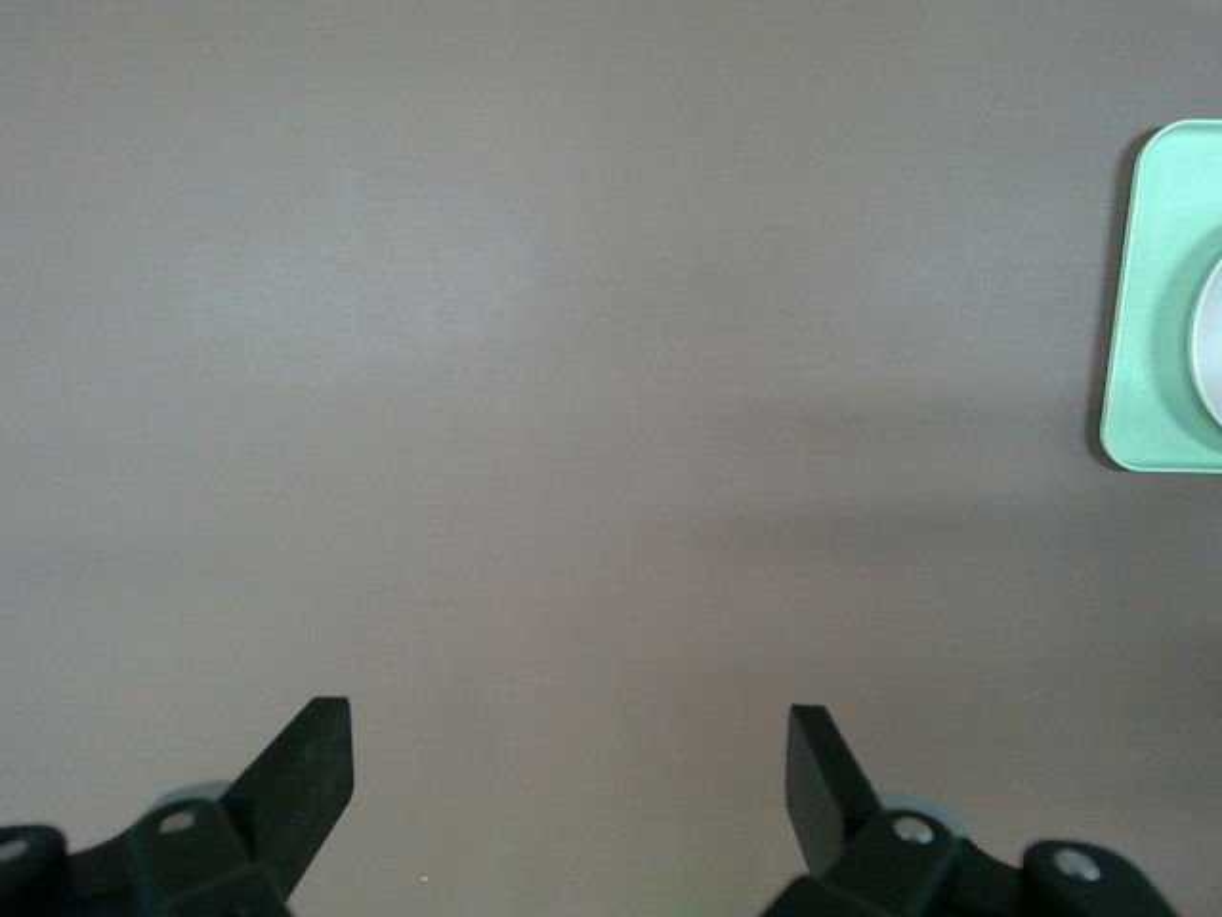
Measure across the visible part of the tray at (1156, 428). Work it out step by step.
Physical size ~ 26.2 cm
Edge pixels: (1160, 130), (1160, 470)
Size in pixels = 470 - 130 = 340 px
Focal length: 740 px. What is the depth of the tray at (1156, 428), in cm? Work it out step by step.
Distance from the camera = focal length * physical size / size in pixels = 740 * 26.2 / 340 = 57.0 cm
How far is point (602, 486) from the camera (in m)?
0.60
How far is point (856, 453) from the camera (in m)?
0.60
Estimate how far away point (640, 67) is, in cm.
55.3
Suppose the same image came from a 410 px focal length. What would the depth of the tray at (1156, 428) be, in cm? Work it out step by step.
Distance from the camera = focal length * physical size / size in pixels = 410 * 26.2 / 340 = 31.6 cm
